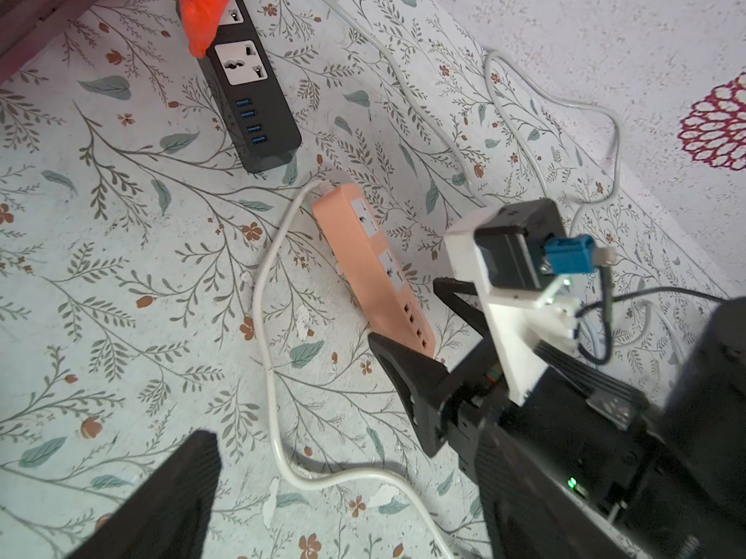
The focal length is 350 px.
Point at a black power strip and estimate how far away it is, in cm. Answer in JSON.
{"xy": [235, 64], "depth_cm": 29.4}
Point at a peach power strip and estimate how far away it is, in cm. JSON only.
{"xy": [357, 240], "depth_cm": 29.3}
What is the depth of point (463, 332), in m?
0.37
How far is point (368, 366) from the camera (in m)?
0.32
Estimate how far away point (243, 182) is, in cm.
30.4
